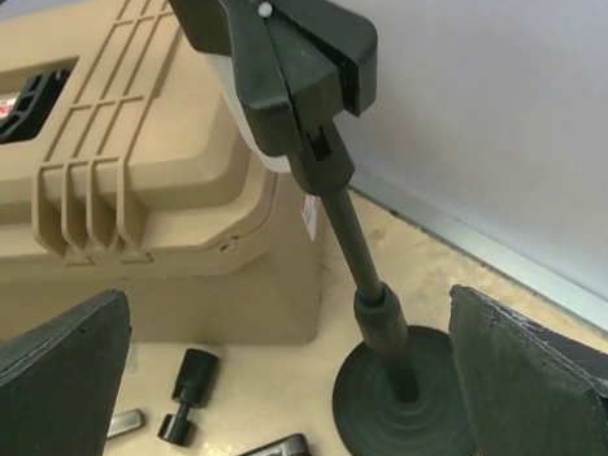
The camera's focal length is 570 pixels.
The gripper needs to line up with the stand at [369, 269]; what side-to-side move does that take? Answer: That's 0.04 m right.
Camera-to-stand at [369, 269] range? Answer: The depth is 0.26 m.
